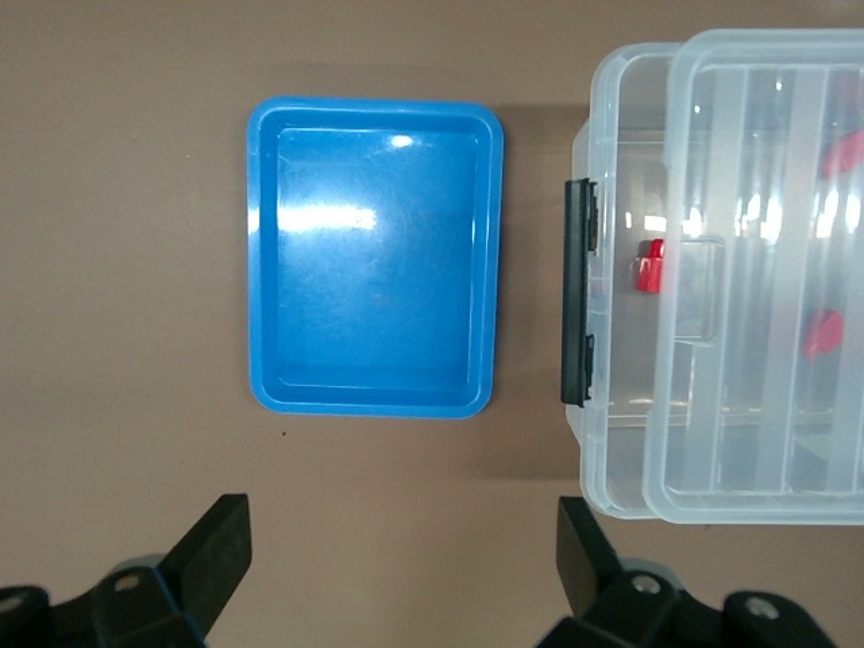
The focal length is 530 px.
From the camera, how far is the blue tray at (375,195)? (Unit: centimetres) 56.8 cm
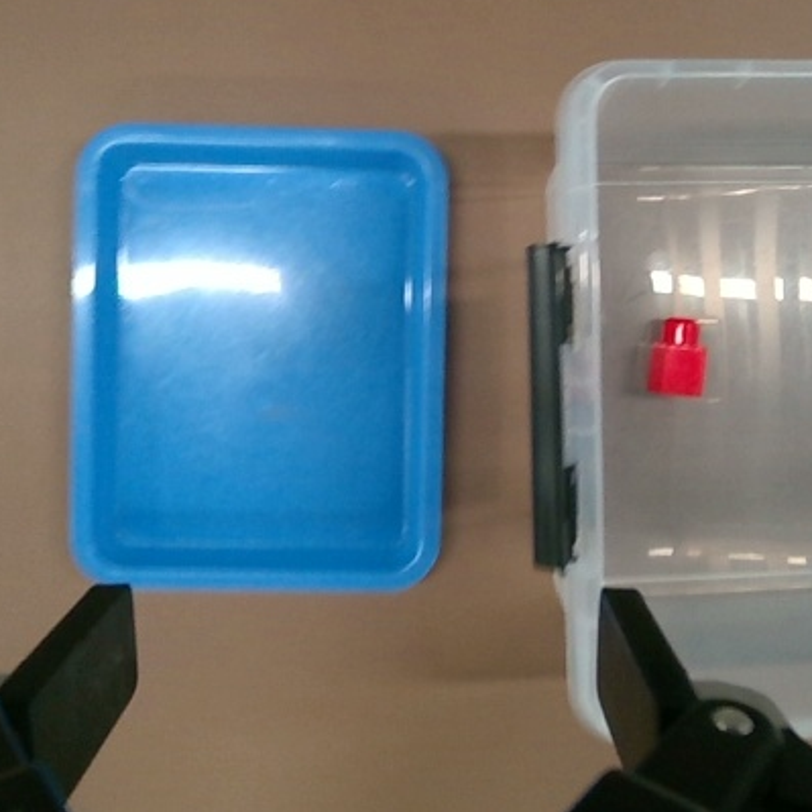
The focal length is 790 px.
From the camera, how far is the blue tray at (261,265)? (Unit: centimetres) 58.9 cm
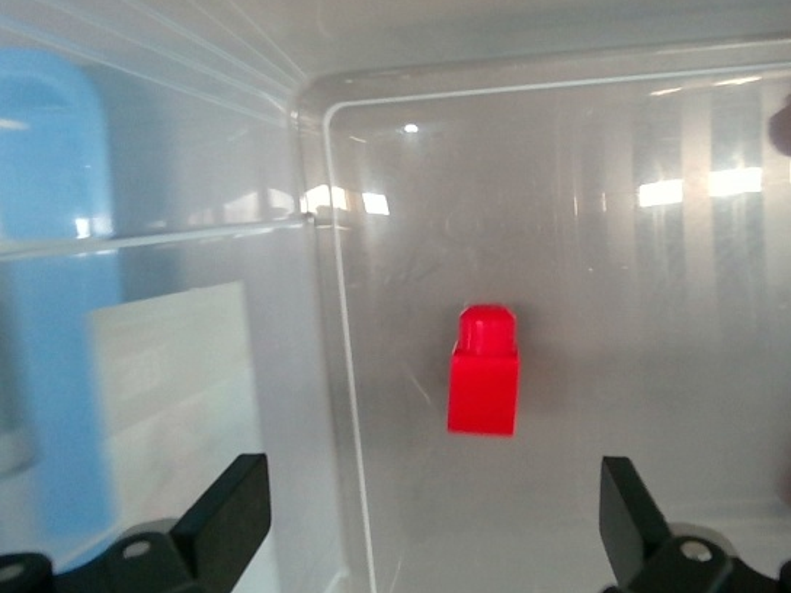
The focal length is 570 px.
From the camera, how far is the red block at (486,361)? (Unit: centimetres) 25.2 cm
